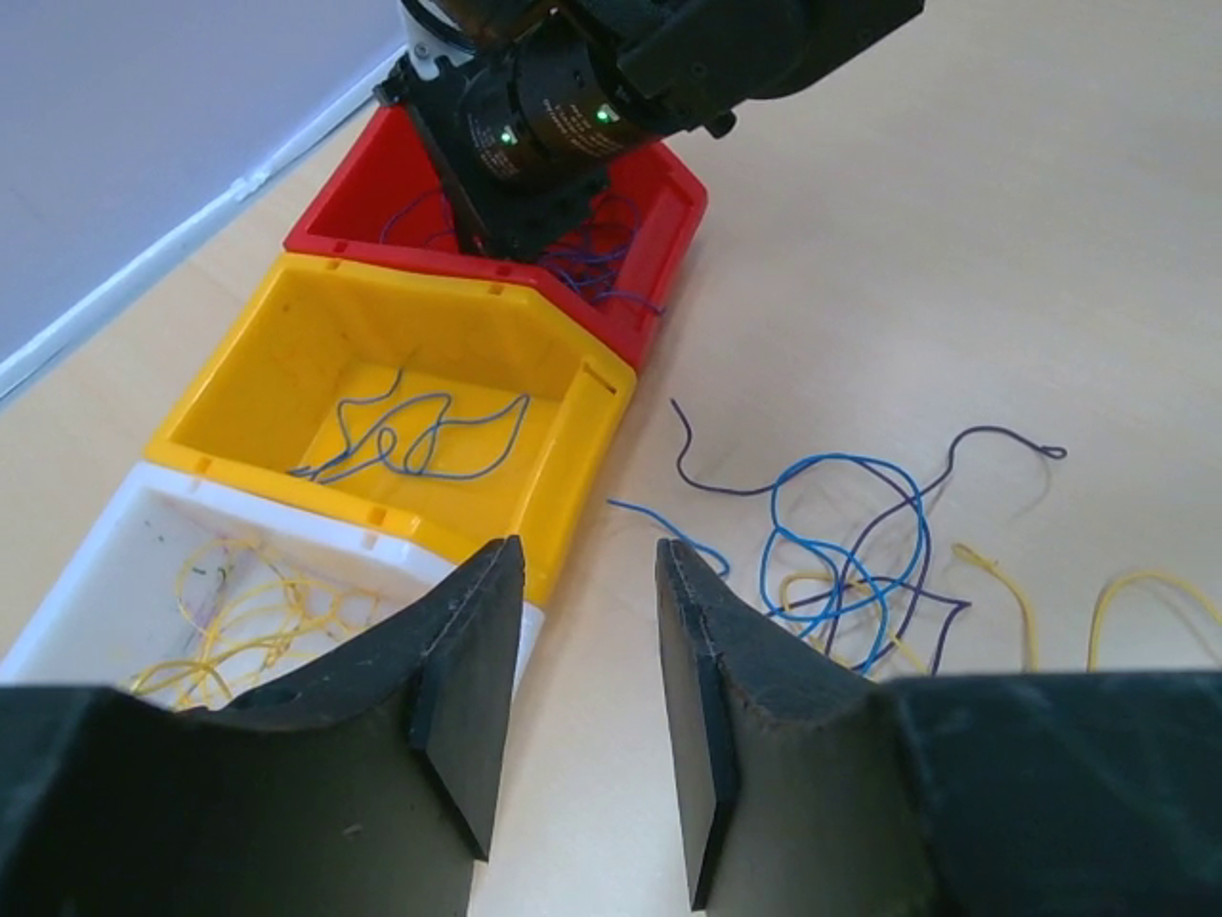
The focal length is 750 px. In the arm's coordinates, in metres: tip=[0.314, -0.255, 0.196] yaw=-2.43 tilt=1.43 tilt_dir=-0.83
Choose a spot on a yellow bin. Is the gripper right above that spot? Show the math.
Yellow bin: at (499, 402)
Where the gripper would land: (686, 734)
Offset right in the picture ≈ -0.087 m
Offset up in the picture ≈ 0.166 m
Picture right, in the arm's axes = (cos(yaw), sin(yaw)) = (cos(-2.43), sin(-2.43)) = (-0.757, -0.653)
Picture up, in the arm's axes = (-sin(yaw), cos(yaw)) = (0.653, -0.757)
Move = offset right × picture right + offset up × picture up = -0.087 × (-0.757, -0.653) + 0.166 × (0.653, -0.757) = (0.174, -0.069) m
Goal = tip + move = (0.314, -0.255) + (0.174, -0.069) = (0.488, -0.324) m
Distance to move = √(0.174² + (-0.069)²) = 0.187 m
Lined up (within 0.02 m)? 0.187 ≥ 0.02, so no
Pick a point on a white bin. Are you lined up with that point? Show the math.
White bin: at (107, 621)
Where the gripper would land: (686, 734)
Offset right in the picture ≈ -0.232 m
Offset up in the picture ≈ 0.042 m
Picture right, in the arm's axes = (cos(yaw), sin(yaw)) = (cos(-2.43), sin(-2.43)) = (-0.757, -0.653)
Picture up, in the arm's axes = (-sin(yaw), cos(yaw)) = (0.653, -0.757)
Move = offset right × picture right + offset up × picture up = -0.232 × (-0.757, -0.653) + 0.042 × (0.653, -0.757) = (0.203, 0.120) m
Goal = tip + move = (0.314, -0.255) + (0.203, 0.120) = (0.517, -0.135) m
Distance to move = √(0.203² + 0.120²) = 0.236 m
Lined up (within 0.02 m)? 0.236 ≥ 0.02, so no
